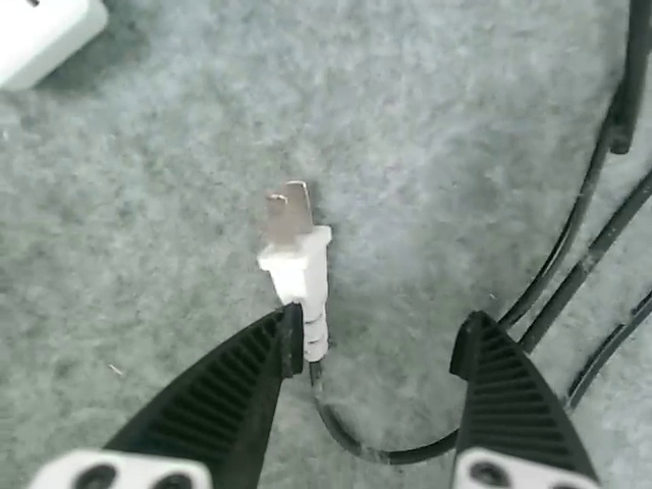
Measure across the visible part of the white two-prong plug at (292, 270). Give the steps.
Physical span ≈ 1.8 cm
Opposite edges: (264, 270), (326, 272)
Apparent span = √((326 - 264)² + (272 - 270)²) = 62 px
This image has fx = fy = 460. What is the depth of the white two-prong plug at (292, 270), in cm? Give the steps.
Distance from the camera = focal length · physical span / apparent span = 460 · 1.8 / 62 = 13.4 cm
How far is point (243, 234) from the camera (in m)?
0.139
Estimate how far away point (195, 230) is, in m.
0.135
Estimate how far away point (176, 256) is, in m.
0.136
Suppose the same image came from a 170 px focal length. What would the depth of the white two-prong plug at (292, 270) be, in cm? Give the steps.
Distance from the camera = focal length · physical span / apparent span = 170 · 1.8 / 62 = 4.9 cm
